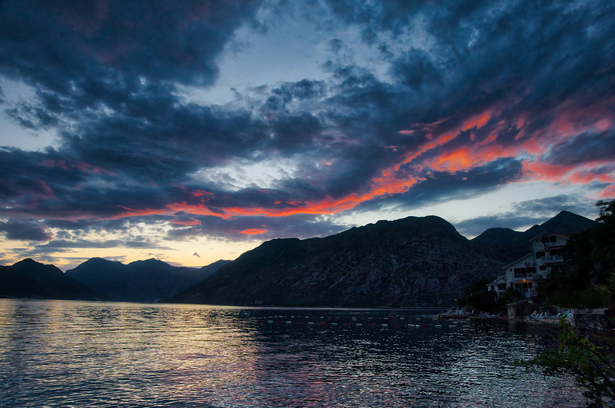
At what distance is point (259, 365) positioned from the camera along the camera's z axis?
34.4 meters

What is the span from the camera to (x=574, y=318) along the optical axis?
54.5 meters

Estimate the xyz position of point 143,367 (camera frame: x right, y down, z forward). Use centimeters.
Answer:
(-1579, 1571, 3375)

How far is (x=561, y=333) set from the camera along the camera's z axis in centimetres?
1767

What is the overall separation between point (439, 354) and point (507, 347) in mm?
10432

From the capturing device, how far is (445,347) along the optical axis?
48.5 metres

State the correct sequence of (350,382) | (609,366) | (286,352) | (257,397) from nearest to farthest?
(609,366) < (257,397) < (350,382) < (286,352)

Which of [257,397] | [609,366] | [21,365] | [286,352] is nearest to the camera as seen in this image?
[609,366]

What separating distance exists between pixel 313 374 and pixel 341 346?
20.8 metres

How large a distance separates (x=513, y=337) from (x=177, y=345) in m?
52.2

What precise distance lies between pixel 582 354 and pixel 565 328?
1470mm

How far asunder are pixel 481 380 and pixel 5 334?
226 ft

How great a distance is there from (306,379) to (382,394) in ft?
22.2

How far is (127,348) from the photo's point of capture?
152ft

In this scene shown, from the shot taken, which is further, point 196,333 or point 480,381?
point 196,333

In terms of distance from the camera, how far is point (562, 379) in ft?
94.7

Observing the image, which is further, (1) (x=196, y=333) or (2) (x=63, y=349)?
(1) (x=196, y=333)

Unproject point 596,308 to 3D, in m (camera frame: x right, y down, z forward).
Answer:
(52.98, 19.04, 64.06)

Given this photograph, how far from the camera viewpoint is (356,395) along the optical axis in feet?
77.4

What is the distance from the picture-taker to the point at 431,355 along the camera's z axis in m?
41.6

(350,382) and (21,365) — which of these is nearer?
(350,382)

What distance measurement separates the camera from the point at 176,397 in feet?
75.9

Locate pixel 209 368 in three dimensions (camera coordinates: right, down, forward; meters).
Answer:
(-9.32, 15.64, 33.28)
